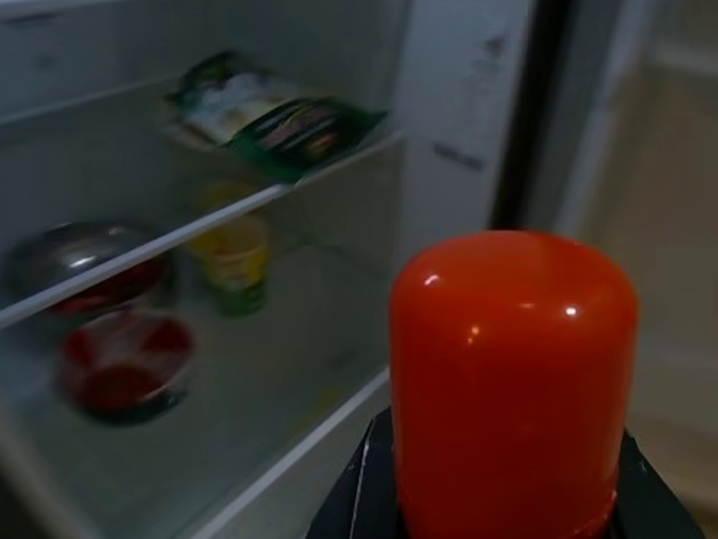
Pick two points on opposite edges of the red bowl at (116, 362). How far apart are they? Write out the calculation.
Actual size ≈ 12.6 cm
Opposite edges: (63, 355), (186, 373)
Apparent size = √((186 - 63)² + (373 - 355)²) = 124 px
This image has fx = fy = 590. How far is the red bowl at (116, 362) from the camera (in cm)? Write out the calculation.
Distance from the camera = focal length × actual size / apparent size = 590 × 12.6 / 124 = 60.0 cm
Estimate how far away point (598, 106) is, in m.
0.549
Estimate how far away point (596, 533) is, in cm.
6.7
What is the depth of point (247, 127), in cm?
58.6
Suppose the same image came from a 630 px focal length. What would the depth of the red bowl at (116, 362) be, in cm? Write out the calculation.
Distance from the camera = focal length × actual size / apparent size = 630 × 12.6 / 124 = 64.0 cm
